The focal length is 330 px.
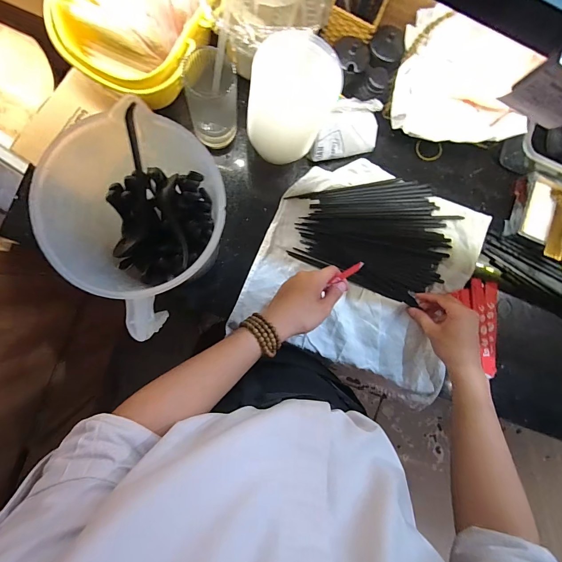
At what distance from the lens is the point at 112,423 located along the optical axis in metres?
0.315

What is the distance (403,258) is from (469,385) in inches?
9.13

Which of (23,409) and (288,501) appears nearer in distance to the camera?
(288,501)

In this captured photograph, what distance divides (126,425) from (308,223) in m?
0.398

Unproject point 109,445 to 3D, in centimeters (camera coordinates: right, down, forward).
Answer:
(-15.2, 14.6, 29.5)

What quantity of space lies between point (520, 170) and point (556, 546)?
1949 millimetres

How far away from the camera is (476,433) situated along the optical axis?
0.449 m

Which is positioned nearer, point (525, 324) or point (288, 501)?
point (288, 501)

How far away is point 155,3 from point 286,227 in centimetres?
34.7

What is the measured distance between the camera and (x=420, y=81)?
21.11 inches

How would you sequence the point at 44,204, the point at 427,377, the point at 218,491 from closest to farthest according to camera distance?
the point at 218,491
the point at 44,204
the point at 427,377

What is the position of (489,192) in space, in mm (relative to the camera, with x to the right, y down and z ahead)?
(396, -167, 632)

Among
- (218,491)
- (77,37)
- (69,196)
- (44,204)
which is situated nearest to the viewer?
(218,491)

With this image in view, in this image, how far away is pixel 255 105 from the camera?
1.453ft

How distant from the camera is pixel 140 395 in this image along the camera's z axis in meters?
0.356

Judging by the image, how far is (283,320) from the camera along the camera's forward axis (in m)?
0.433

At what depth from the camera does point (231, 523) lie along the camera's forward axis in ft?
0.735

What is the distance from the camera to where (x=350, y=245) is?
1.931ft

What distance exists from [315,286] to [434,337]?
0.221m

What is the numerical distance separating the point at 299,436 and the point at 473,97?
1.900ft

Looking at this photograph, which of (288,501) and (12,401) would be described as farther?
(12,401)

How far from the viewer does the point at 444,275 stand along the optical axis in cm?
59.6

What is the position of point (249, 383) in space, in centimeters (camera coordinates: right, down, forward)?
(-4.1, 13.5, 44.0)
